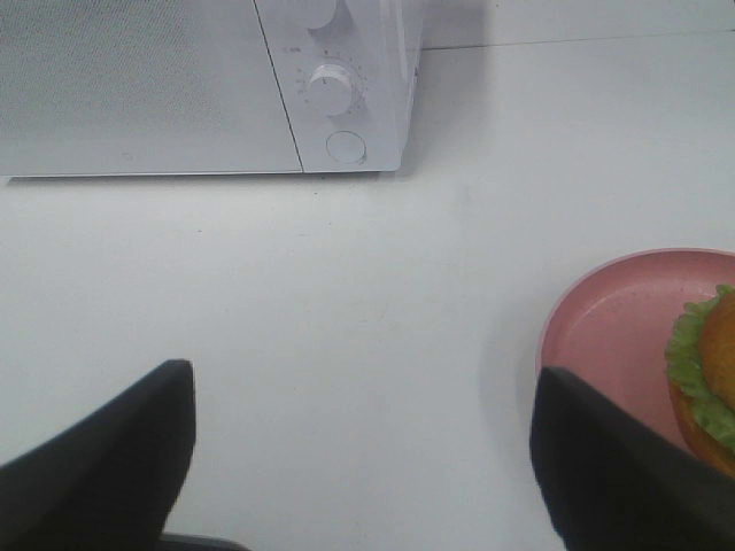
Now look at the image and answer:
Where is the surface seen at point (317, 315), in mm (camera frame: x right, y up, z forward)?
(-40, -47, 448)

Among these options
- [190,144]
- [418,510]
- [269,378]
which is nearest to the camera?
[418,510]

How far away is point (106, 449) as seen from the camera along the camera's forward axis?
8.5 cm

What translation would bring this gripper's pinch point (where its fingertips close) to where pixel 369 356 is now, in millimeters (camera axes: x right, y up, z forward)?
(0, -42, 294)

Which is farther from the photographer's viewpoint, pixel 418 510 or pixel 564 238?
pixel 564 238

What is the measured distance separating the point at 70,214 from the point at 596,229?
1.629 ft

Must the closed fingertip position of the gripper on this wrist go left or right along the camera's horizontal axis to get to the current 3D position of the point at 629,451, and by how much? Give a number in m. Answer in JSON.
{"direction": "right", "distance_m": 0.039}

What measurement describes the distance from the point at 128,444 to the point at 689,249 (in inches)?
16.42

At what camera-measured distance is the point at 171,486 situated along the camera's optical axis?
0.103m

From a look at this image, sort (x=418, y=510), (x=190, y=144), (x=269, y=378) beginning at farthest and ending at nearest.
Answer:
(x=190, y=144) > (x=269, y=378) > (x=418, y=510)

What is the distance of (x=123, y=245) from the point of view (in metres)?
0.542

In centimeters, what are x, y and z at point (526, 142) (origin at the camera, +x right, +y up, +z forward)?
(14.5, 10.4, 53.0)

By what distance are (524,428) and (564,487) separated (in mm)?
262

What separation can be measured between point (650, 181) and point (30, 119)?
1.754 ft

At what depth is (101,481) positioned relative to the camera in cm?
8.0

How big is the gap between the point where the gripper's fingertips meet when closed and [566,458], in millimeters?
40

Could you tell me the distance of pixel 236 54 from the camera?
44.8 cm

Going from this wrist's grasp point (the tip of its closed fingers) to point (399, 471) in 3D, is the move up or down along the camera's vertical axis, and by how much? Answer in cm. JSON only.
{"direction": "down", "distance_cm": 10.3}

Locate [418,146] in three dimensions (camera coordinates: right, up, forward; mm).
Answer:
(49, 106, 558)

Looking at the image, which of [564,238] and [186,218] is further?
[186,218]

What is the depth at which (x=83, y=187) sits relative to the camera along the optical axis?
2.002 ft

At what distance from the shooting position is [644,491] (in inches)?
3.30

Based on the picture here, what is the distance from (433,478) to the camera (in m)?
0.351

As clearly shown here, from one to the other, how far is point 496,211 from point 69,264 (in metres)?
0.390

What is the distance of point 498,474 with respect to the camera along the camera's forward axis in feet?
1.130

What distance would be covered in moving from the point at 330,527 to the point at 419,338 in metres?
0.139
